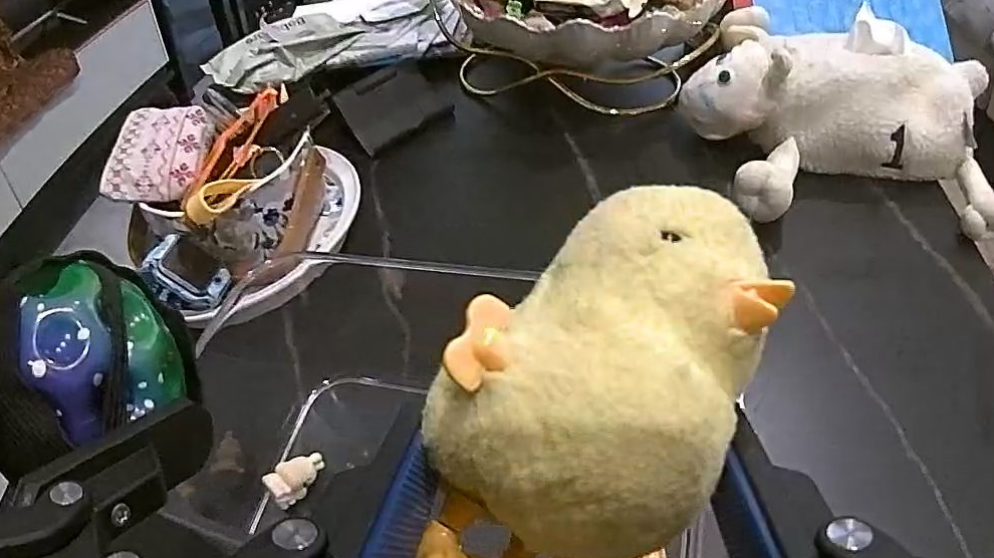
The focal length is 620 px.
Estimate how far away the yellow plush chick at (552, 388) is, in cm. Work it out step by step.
Physical size ≈ 4.8 cm
Endpoints: (445, 346), (725, 458)
Size in the image = √((725 − 445)² + (458 − 346)²) = 302 px
Depth = focal length × physical size / size in the image = 620 × 4.8 / 302 = 9.9 cm
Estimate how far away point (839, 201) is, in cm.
45.6
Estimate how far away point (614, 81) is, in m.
0.605
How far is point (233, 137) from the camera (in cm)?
39.7
